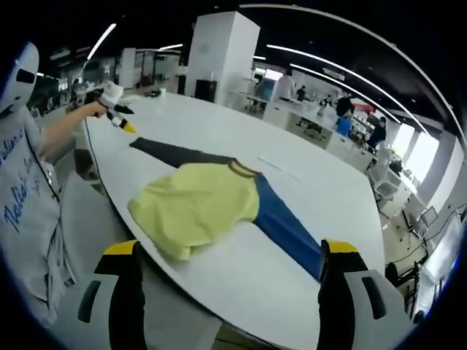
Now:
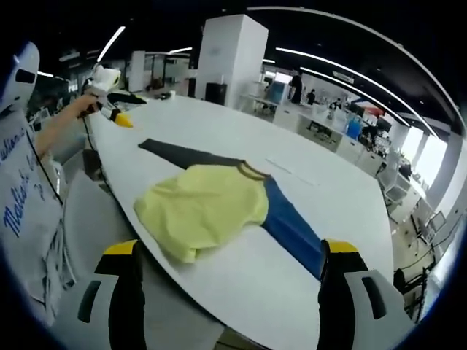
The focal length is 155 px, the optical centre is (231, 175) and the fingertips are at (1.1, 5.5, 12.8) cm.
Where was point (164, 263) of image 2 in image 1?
[160, 261]
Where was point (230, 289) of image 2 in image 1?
[225, 284]
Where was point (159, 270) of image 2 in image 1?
[154, 267]
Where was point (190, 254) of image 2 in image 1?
[185, 251]
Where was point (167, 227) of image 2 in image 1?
[162, 226]
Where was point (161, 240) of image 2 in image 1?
[156, 239]
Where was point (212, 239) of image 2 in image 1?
[207, 237]
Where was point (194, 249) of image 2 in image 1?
[189, 247]
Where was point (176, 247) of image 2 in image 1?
[172, 245]
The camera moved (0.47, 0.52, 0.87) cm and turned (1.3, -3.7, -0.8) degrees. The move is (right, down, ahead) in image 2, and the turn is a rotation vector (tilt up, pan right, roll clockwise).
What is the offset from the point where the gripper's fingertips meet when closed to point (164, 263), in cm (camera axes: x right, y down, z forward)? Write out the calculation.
Match in image 1: (160, 261)
Lens distortion: too large to triangulate
Depth ≈ 26.2 cm
Right of the camera ≈ -13.8 cm
Down from the camera ≈ 18.2 cm
Offset = (right, down, depth) − fingertips = (-13.8, 18.2, 26.2) − (1.1, 5.5, 12.8) = (-14.9, 12.7, 13.4) cm
Would the fingertips close on that exact spot? no
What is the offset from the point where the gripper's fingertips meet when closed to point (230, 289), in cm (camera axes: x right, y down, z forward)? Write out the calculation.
Match in image 1: (225, 284)
Lens distortion: too large to triangulate
Depth ≈ 24.4 cm
Right of the camera ≈ -0.2 cm
Down from the camera ≈ 22.3 cm
Offset = (right, down, depth) − fingertips = (-0.2, 22.3, 24.4) − (1.1, 5.5, 12.8) = (-1.3, 16.8, 11.6) cm
Would the fingertips close on that exact spot? no
